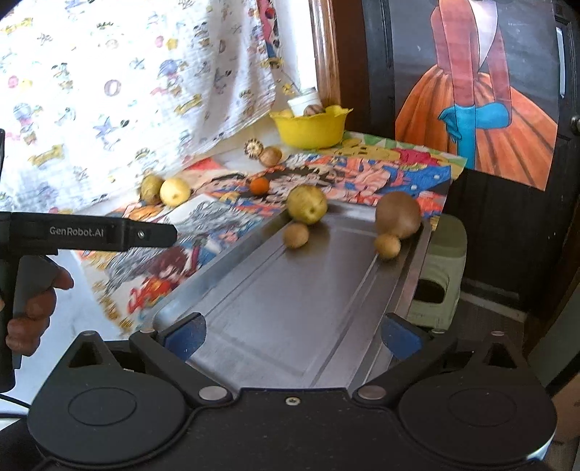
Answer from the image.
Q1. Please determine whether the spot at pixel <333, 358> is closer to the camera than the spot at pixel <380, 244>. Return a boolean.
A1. true

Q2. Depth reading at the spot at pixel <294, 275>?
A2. 27.3 cm

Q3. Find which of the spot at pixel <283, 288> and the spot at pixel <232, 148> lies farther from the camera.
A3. the spot at pixel <232, 148>

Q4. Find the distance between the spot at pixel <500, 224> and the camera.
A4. 77.1 cm

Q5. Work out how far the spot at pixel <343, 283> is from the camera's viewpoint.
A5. 25.4 cm

